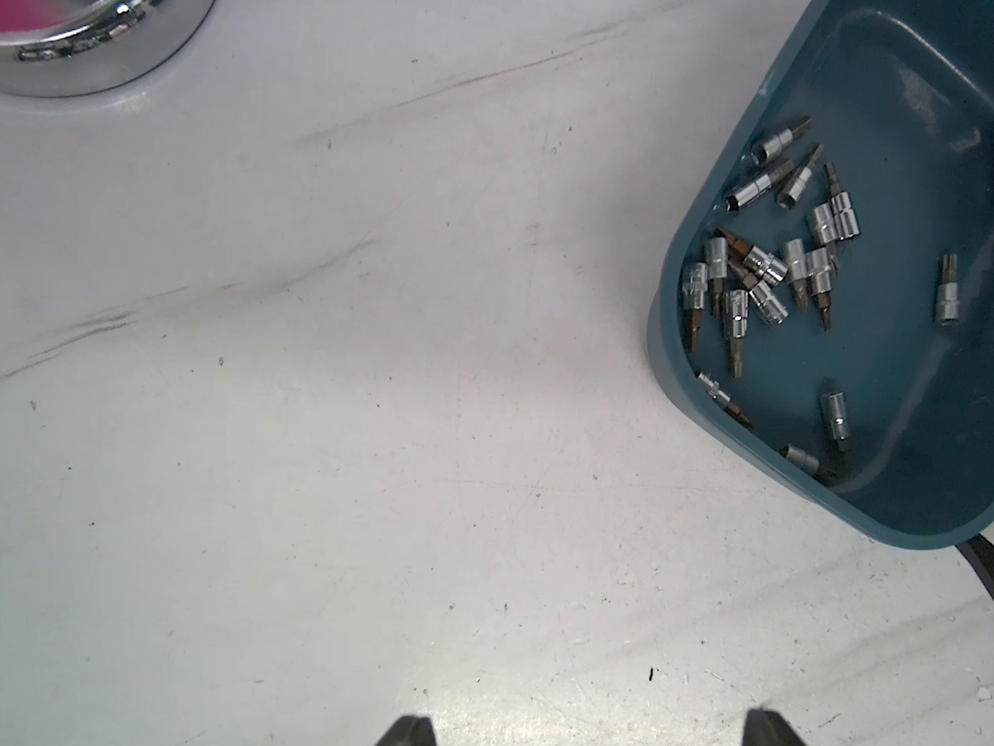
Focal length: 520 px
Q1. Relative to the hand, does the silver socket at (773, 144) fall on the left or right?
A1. right

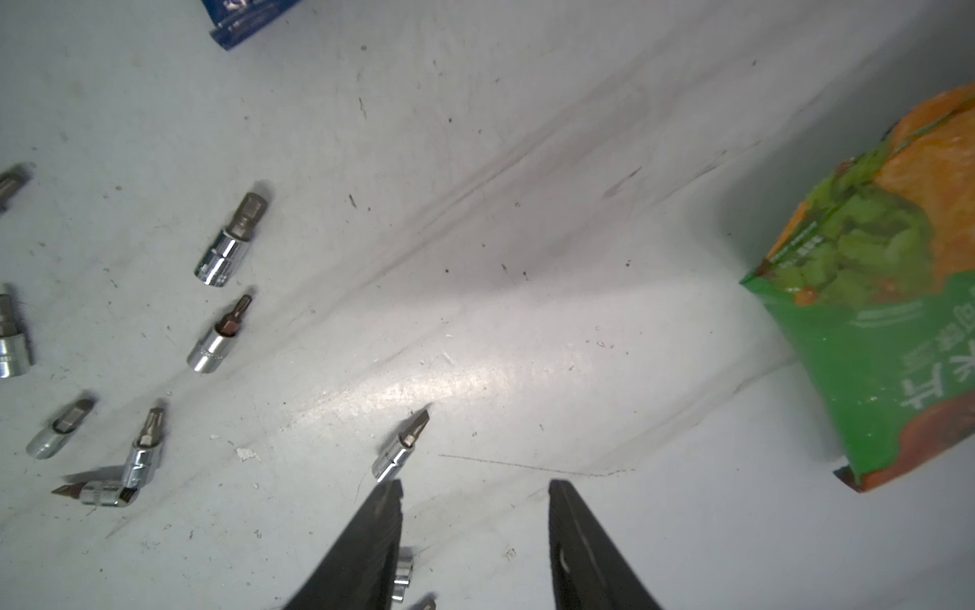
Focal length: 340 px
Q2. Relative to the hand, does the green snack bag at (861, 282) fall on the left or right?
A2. right

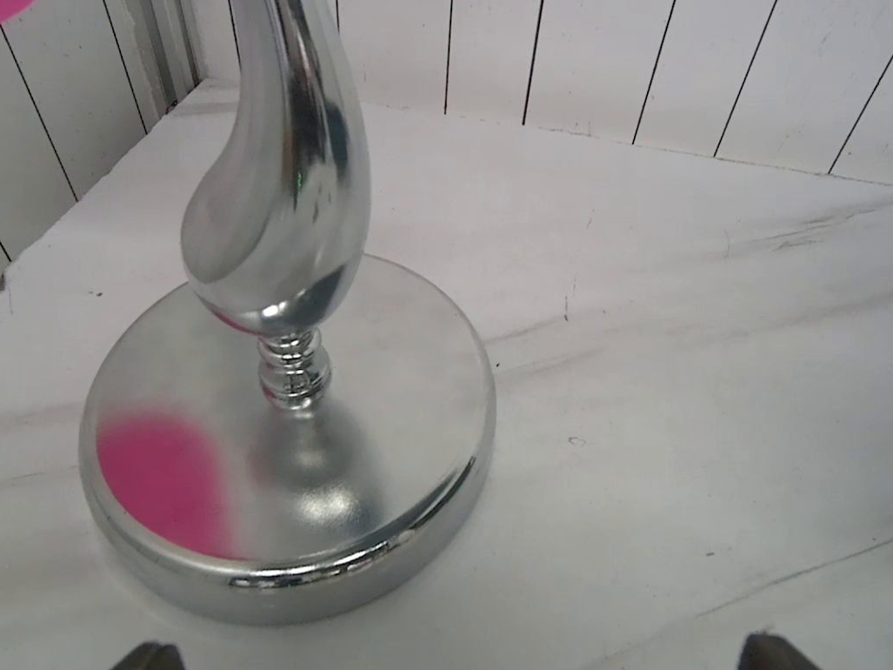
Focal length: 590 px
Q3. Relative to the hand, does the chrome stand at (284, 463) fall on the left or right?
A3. left

